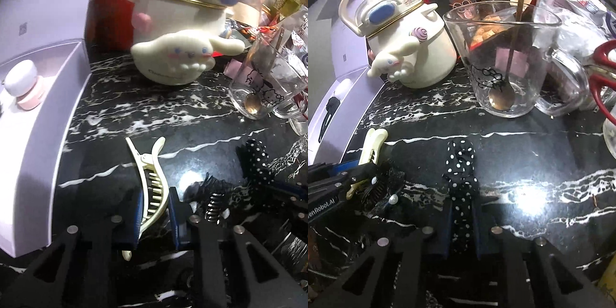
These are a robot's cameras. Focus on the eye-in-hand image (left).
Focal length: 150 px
(1) please estimate depth for the black marble tabletop at (208,123)
Answer in cm. Answer in JSON.
Solution: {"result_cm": 16.7}
(2) please estimate depth for point (200,218)
Answer in cm. Answer in JSON.
Solution: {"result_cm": 7.8}
(3) please estimate depth for point (88,126)
Answer in cm. Answer in JSON.
Solution: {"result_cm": 14.8}
(4) please estimate depth for point (162,211)
Answer in cm. Answer in JSON.
Solution: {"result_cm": 12.1}
(5) please estimate depth for point (170,242)
Answer in cm. Answer in JSON.
Solution: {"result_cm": 12.1}
